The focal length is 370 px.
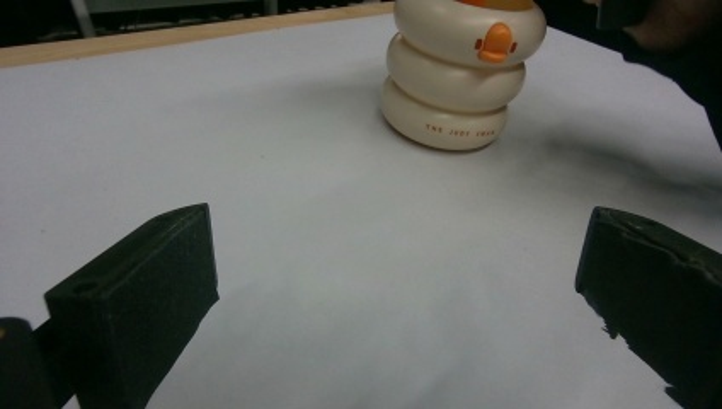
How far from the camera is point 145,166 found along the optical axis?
0.228m

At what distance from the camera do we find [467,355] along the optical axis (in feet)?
0.540

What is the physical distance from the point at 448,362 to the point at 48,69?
36.7cm

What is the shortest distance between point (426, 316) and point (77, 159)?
0.226 meters

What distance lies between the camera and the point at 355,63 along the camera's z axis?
379mm

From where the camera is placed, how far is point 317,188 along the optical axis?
0.233 m

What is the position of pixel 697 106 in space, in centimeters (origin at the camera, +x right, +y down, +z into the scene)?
(37.6, -11.0, 41.1)

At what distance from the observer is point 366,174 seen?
249mm

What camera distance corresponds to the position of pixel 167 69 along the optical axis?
32.1 centimetres

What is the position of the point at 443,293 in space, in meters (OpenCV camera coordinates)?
(0.042, 0.045, 0.187)

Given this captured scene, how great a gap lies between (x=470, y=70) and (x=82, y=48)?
384mm

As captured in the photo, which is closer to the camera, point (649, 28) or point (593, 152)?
point (649, 28)

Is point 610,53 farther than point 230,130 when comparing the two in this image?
Yes

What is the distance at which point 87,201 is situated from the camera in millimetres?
201

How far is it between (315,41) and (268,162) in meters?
0.223

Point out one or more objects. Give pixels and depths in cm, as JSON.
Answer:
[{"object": "holder", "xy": [455, 80], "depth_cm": 23.8}]

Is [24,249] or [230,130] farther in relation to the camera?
[230,130]

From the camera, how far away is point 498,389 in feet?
0.509
